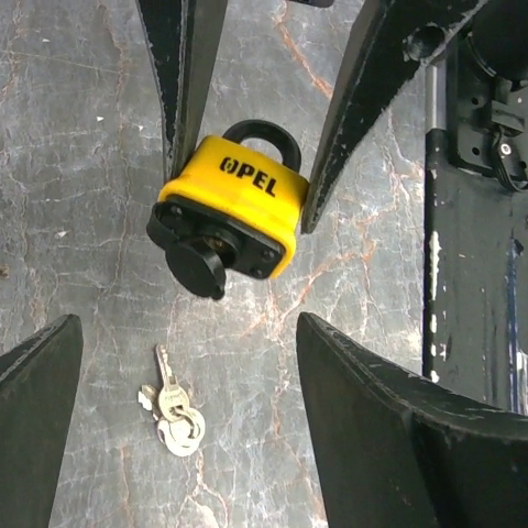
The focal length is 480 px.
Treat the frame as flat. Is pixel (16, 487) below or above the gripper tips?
below
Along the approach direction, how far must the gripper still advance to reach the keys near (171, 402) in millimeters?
20 millimetres
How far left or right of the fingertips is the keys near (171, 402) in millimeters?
left 9 millimetres
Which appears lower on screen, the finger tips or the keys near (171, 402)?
the keys near (171, 402)
